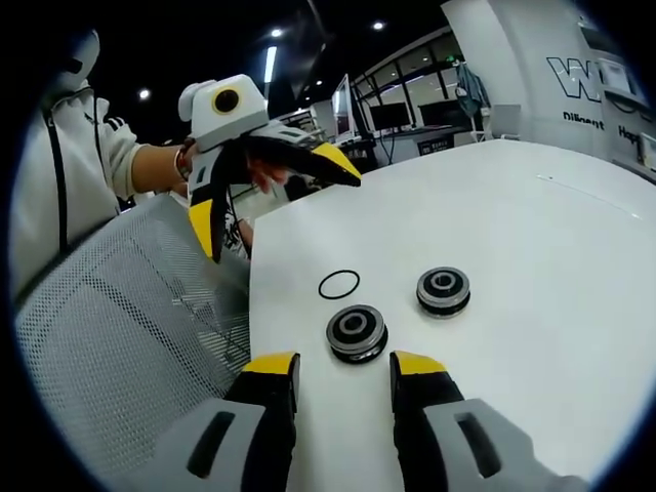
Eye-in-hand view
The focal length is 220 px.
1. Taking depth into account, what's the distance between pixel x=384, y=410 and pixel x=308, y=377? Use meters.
Close to 0.061 meters.
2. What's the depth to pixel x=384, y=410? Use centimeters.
Looks like 10.0 centimeters.
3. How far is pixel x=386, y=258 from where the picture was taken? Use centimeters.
Looks like 23.3 centimeters.
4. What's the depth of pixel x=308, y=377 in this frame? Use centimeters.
Approximately 13.6 centimeters.
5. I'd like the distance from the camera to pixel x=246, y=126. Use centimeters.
17.2 centimeters from the camera.
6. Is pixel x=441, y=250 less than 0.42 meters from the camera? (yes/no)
Yes
